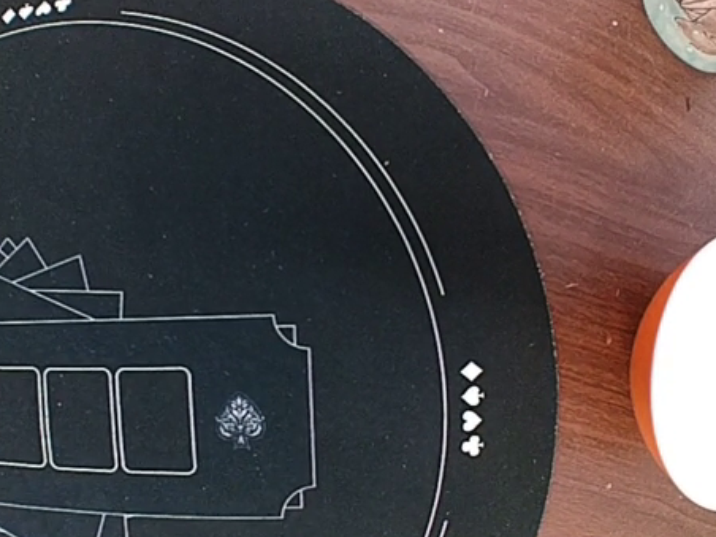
3D distance between the point at [504, 243] and the point at [700, 156] - 134 millimeters.
camera-to-point at [499, 60] distance - 241 millimeters.
the point at [504, 243] range from camera - 228 millimeters.
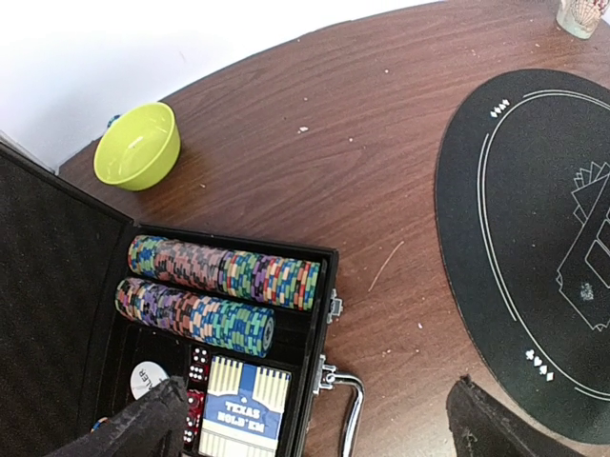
3D distance between the point at [110, 112] and the point at [478, 283] - 531 millimeters.
camera-to-point at [131, 388] distance - 258 millimeters.
the point at [226, 164] range from camera - 341 millimeters.
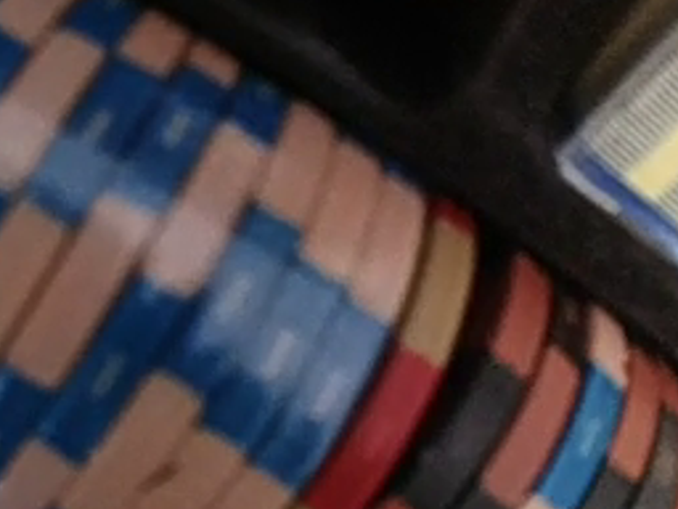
3D distance between the point at [674, 391] and the point at [446, 208] - 21 millimeters.
camera-to-point at [674, 391] distance - 59 millimeters.
the point at [607, 332] range from camera - 58 millimeters.
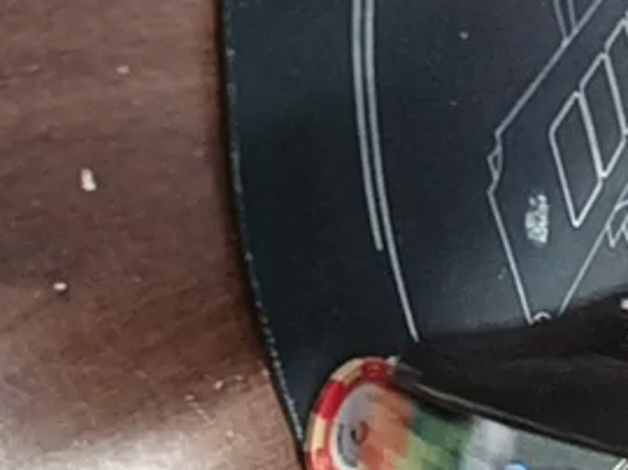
3D distance between the point at [626, 422] and the point at [357, 352] - 78 millimeters.
camera-to-point at [357, 8] distance - 201 millimeters.
the point at [489, 15] range from camera - 251 millimeters.
